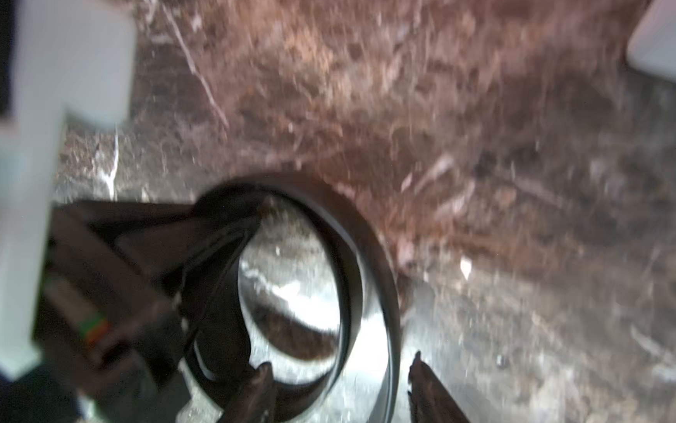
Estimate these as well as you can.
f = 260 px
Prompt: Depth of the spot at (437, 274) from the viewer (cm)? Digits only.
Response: 13.7

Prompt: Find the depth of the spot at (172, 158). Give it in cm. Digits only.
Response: 19.2

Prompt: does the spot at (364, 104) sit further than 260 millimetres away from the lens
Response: No.

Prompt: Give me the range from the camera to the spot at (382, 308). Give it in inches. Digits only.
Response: 5.0

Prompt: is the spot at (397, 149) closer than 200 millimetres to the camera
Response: Yes.

